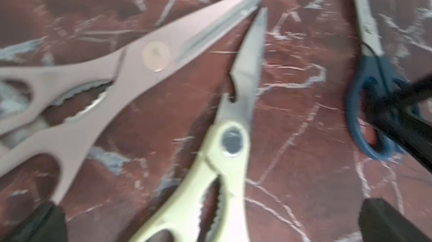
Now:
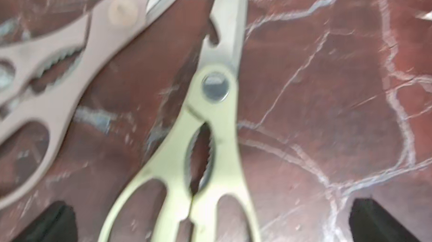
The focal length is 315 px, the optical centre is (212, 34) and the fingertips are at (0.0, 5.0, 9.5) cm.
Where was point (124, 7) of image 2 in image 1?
[159, 51]
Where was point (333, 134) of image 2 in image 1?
[316, 197]
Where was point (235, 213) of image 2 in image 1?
out of view
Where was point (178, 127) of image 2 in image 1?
[194, 177]
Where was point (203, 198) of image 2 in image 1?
out of view
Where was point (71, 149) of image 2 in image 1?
[77, 189]
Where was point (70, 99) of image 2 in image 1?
[91, 135]
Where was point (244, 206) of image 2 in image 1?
out of view
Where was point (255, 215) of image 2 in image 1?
out of view
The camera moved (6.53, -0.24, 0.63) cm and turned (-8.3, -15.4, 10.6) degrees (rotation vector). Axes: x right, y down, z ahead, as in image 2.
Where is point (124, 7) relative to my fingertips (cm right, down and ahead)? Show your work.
Same point in image 1: (159, 51)
Lens distortion: small
With the camera's turn undone = (159, 51) rotated by (8.3, 15.4, -10.6) degrees = (244, 7)
Shift in x = 244 − 124 = 120 px
Pixels from centre = 244 − 212 = 32 px
Depth = (focal length × move right − pixels from centre × move ahead) ÷ shift = (315 × 6.53 − 32 × 0.63) ÷ 120 = (2056.95 − 20.16) ÷ 120 = 2036.79 ÷ 120 = 17.0 cm
Right of the camera = (x − centre x) × depth ÷ focal length = (124 − 212) × 17.0 ÷ 315 = -4.7 cm
Down from the camera = (y − centre y) × depth ÷ focal length = (7 − 34) × 17.0 ÷ 315 = -1.5 cm
From the fingertips = (right, down, depth) − fingertips = (-4.7, -1.5, 17.0) − (0.0, 5.0, 9.5) = (-4.7, -6.5, 7.5) cm
If I closed now, would that point be between the fingertips? no
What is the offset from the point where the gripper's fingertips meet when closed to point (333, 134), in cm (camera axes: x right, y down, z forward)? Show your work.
Same point in image 1: (316, 197)
Lens distortion: small
With the camera's turn undone = (316, 197) rotated by (8.3, 15.4, -10.6) degrees = (439, 131)
Shift in x = 439 − 333 = 106 px
Pixels from centre = 439 − 212 = 227 px
Depth = (focal length × move right − pixels from centre × move ahead) ÷ shift = (315 × 6.53 − 227 × 0.63) ÷ 106 = (2056.95 − 143.01) ÷ 106 = 1913.94 ÷ 106 = 18.1 cm
Right of the camera ≈ 7.0 cm
Down from the camera ≈ 5.4 cm
From the fingertips = (right, down, depth) − fingertips = (7.0, 5.4, 18.1) − (0.0, 5.0, 9.5) = (7.0, 0.4, 8.6) cm
If I closed now, would that point be between the fingertips? no
